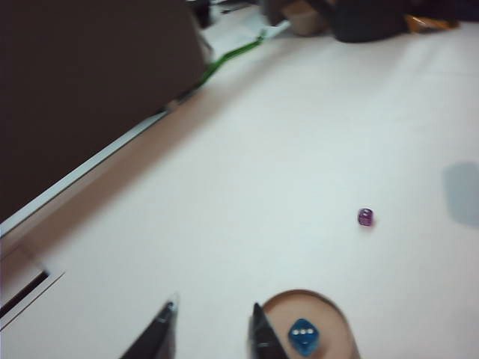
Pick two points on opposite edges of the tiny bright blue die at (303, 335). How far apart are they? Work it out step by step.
Physical size ≈ 1.4 cm
Endpoints: (292, 345), (315, 327)
Size in the image = √((315 - 292)² + (345 - 327)²) = 29 px
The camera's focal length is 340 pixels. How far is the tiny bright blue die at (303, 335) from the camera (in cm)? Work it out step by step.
Distance = focal length × physical size / size in the image = 340 × 1.4 / 29 = 16.4 cm
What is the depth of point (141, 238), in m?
0.387
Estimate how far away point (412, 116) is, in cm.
43.1
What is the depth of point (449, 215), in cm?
30.8
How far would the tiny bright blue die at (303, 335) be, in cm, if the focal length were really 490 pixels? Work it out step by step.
Distance = focal length × physical size / size in the image = 490 × 1.4 / 29 = 23.7 cm
